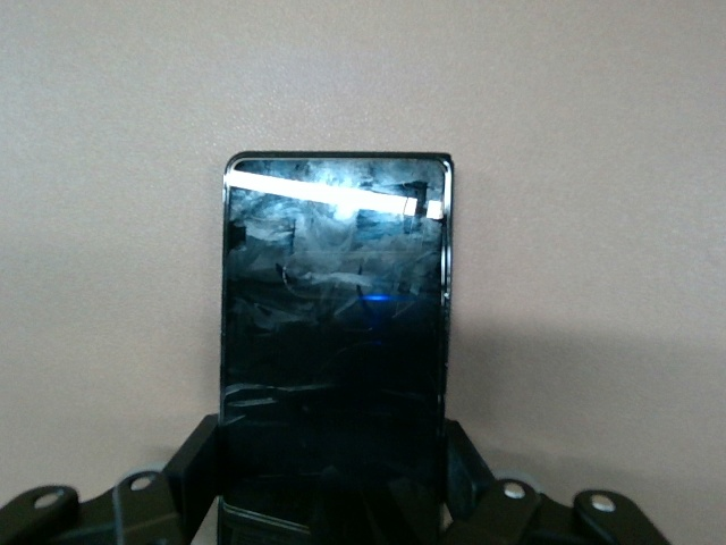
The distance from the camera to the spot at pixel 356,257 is 13.3cm.
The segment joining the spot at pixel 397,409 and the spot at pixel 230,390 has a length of 5.2cm.
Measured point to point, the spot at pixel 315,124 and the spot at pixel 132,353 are 10.0cm apart.
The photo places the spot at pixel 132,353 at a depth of 15.0cm.
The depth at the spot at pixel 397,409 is 13.3cm.
